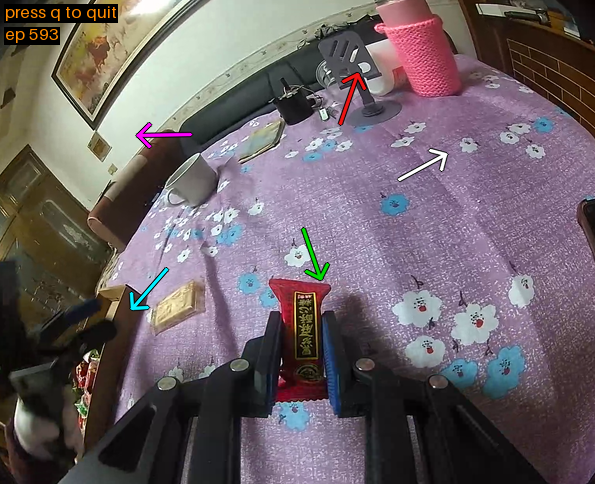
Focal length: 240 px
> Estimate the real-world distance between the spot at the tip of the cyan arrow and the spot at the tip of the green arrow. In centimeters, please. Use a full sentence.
Measured in 3D, the distance from the spot at the tip of the cyan arrow to the spot at the tip of the green arrow is 28.8 centimeters.
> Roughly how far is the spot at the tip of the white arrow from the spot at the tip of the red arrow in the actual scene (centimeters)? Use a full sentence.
Measured in 3D, the distance from the spot at the tip of the white arrow to the spot at the tip of the red arrow is 16.7 centimeters.
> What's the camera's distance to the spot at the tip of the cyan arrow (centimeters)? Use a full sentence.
From the viewpoint of this photo, the spot at the tip of the cyan arrow is 28.0 centimeters away.
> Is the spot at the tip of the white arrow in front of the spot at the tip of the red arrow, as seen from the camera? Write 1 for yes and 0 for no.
1
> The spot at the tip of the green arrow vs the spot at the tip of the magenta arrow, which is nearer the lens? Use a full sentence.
Of the spot at the tip of the magenta arrow and the spot at the tip of the green arrow, the one nearer the lens is the spot at the tip of the green arrow.
